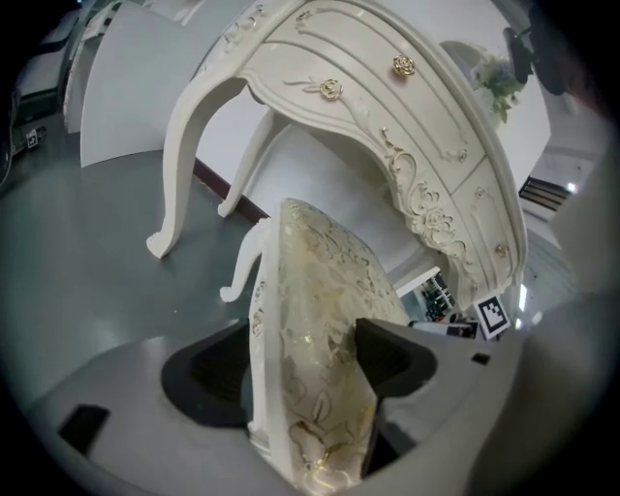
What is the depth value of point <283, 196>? 68.2 centimeters
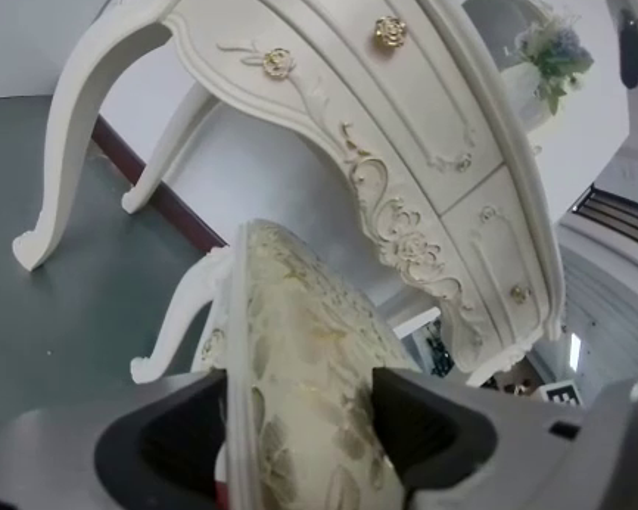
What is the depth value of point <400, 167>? 22.9 centimeters
